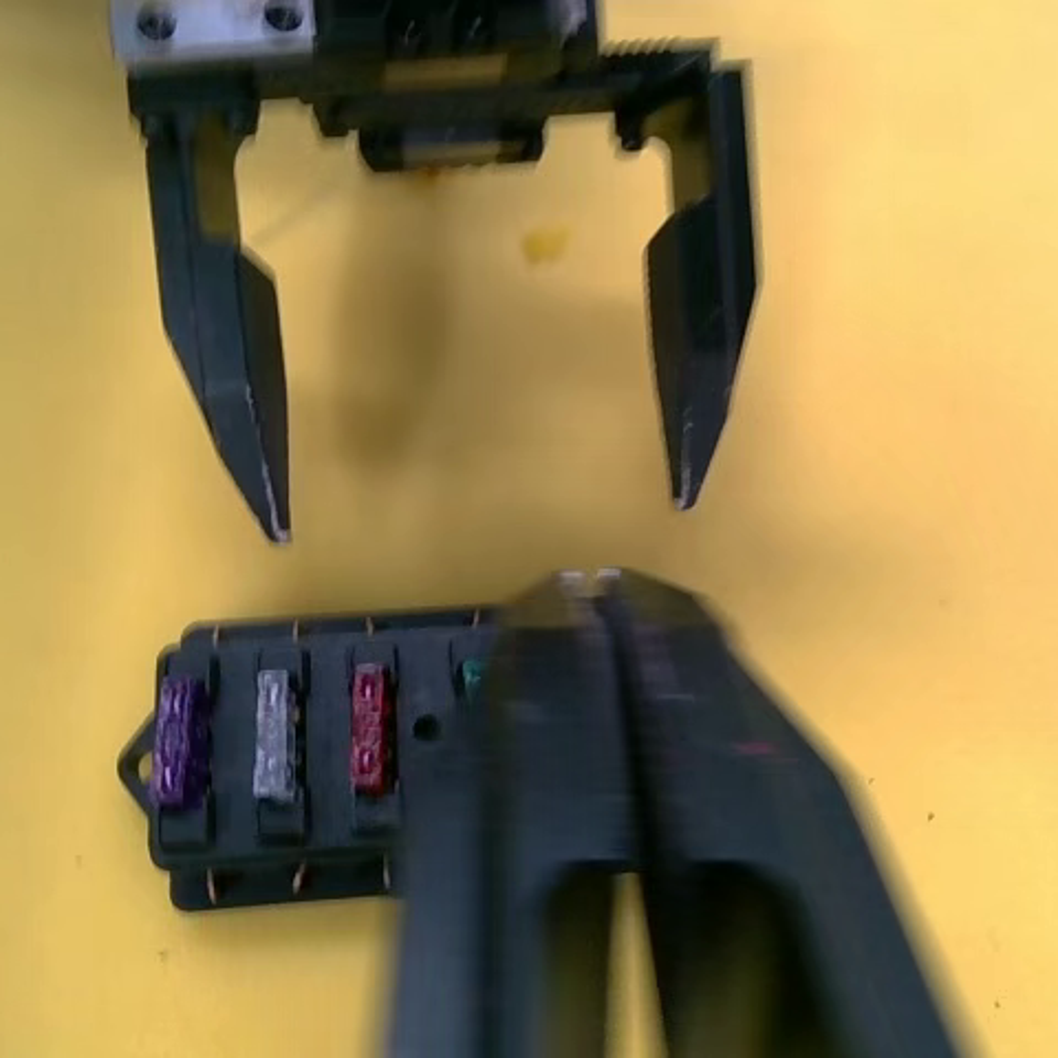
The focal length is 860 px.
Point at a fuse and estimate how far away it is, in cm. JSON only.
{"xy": [371, 710], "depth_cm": 13.6}
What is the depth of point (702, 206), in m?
0.147
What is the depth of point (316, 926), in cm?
15.3
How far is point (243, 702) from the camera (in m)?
0.141
